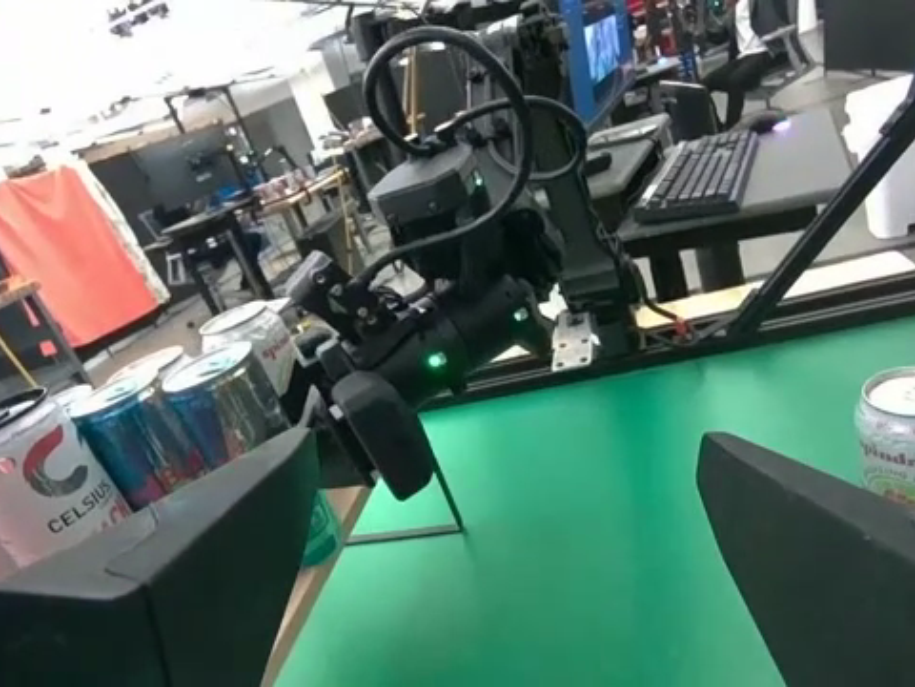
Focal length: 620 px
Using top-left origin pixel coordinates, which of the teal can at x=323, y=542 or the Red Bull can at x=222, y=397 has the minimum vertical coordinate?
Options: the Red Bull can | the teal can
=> the Red Bull can
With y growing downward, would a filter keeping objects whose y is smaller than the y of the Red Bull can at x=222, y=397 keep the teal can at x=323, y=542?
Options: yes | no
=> no
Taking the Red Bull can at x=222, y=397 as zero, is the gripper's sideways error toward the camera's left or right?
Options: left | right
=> right
